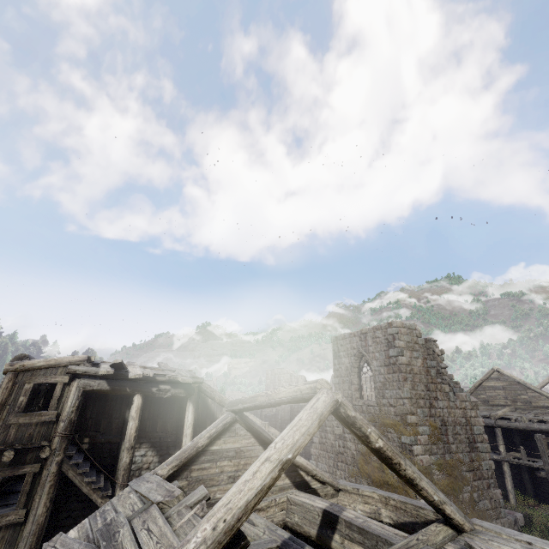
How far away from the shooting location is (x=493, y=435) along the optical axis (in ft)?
72.6

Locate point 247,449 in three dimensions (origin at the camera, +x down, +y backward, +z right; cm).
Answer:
(573, -896, -88)

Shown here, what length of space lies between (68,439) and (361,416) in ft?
34.6

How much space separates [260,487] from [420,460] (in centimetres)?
1284

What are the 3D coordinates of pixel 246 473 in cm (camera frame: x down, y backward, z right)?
(309, -425, -43)

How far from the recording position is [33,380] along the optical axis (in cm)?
1004

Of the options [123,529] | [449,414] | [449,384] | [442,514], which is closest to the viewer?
[123,529]

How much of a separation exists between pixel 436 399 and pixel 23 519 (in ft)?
58.9

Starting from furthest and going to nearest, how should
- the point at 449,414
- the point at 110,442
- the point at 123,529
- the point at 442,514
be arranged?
the point at 449,414
the point at 110,442
the point at 442,514
the point at 123,529

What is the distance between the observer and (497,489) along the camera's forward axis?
14.6 meters

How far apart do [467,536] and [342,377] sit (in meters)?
12.3

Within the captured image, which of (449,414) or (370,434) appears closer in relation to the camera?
(370,434)

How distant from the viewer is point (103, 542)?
4598 millimetres

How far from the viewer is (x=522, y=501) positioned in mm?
18609

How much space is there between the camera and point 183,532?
4.38 meters

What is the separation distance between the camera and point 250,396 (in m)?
8.34

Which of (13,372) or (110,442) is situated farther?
(110,442)

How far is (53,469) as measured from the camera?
9.38 metres

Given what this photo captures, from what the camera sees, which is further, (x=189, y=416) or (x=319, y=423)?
(x=189, y=416)

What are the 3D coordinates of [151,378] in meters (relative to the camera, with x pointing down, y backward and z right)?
(4.44, -11.69, -5.24)

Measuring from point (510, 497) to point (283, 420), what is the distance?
2446 cm

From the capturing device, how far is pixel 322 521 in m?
7.57

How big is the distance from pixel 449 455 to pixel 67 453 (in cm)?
1701
